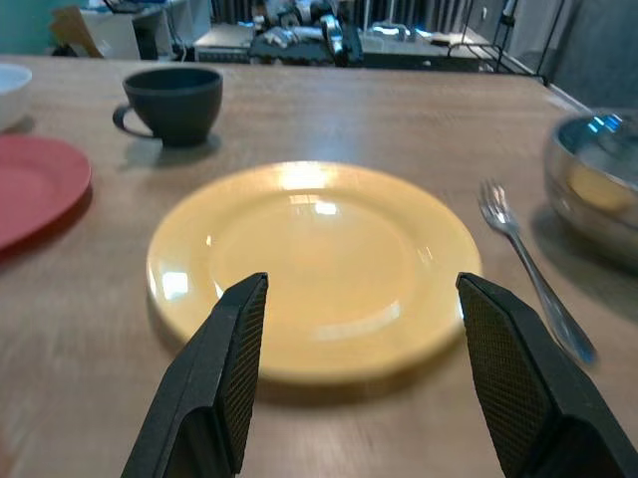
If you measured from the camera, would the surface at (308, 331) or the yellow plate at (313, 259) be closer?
the surface at (308, 331)
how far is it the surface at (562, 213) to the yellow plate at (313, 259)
around 18.3 centimetres
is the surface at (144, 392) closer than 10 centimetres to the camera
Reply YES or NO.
NO
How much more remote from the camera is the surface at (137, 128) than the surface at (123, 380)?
around 24.4 centimetres
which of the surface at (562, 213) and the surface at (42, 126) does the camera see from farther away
the surface at (42, 126)
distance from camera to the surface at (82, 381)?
around 19.2 centimetres
